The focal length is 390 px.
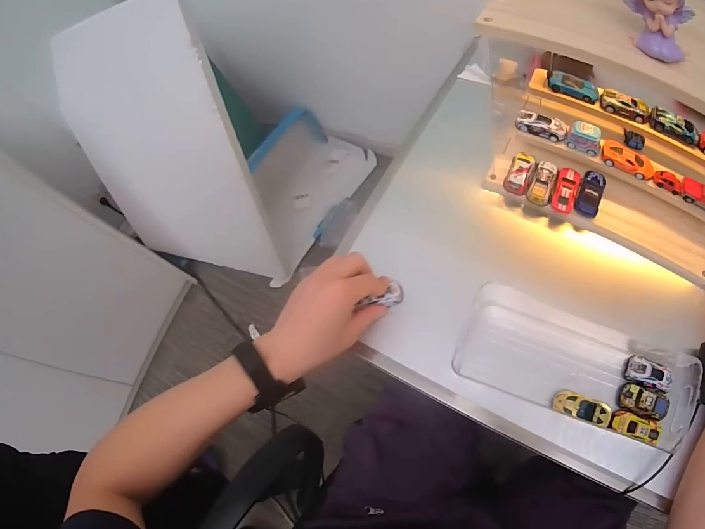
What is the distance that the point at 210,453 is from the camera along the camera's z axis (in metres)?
1.056

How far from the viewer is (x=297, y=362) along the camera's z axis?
36.6cm

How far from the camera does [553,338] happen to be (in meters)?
0.383

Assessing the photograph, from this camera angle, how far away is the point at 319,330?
373 millimetres

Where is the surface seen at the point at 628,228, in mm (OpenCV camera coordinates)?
(338, -52, 394)

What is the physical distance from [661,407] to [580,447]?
4.07 inches

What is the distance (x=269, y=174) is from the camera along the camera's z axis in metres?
1.404

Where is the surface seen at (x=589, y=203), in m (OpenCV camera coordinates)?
(0.281, -0.079, 0.401)

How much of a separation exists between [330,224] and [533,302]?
1063 mm

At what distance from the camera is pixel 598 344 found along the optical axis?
363 millimetres

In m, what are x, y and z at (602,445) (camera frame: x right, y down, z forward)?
(0.271, 0.190, 0.325)

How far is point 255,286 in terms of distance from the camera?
4.718 ft

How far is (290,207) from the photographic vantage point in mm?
1393

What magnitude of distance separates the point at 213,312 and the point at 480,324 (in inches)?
47.17

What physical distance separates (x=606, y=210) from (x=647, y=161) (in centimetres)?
8.5

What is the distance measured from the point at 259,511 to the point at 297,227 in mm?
982

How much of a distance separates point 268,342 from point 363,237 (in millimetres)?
309

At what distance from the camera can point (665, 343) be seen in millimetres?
348
